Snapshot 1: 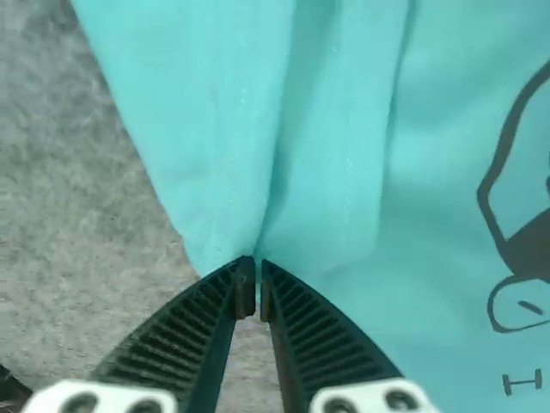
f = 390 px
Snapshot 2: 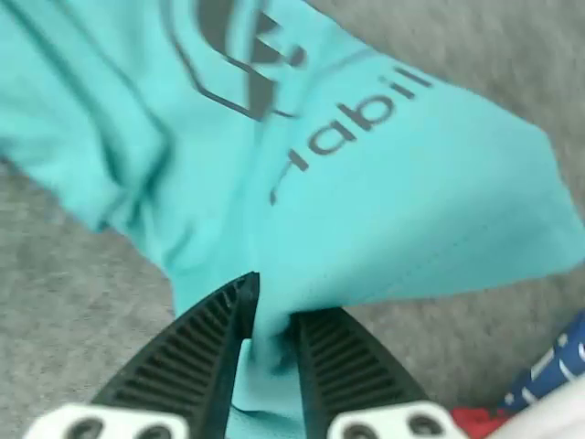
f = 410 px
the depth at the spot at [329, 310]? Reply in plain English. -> Maybe 114 millimetres.
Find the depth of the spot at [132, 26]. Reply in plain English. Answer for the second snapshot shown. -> Maybe 203 millimetres.
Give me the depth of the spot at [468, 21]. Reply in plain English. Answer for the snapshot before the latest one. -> The depth is 95 millimetres.
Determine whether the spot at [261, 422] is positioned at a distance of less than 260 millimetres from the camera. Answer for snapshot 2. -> Yes
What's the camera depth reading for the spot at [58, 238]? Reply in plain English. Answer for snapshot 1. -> Around 157 millimetres.
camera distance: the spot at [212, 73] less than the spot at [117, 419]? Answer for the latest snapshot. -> No
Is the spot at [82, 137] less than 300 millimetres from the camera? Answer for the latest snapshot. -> Yes
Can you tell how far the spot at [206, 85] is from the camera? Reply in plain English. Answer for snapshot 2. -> Approximately 207 millimetres.
